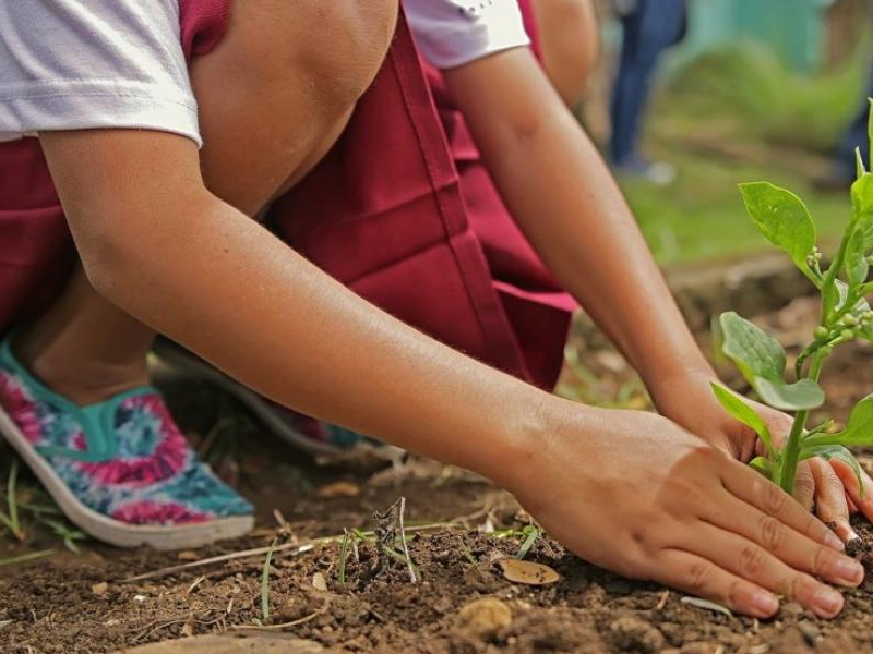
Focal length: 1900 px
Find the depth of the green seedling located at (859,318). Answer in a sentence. The camera is separated from the green seedling located at (859,318) by 86.3 centimeters.
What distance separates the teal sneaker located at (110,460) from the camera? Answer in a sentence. The teal sneaker located at (110,460) has a depth from the camera of 115.4 centimeters.
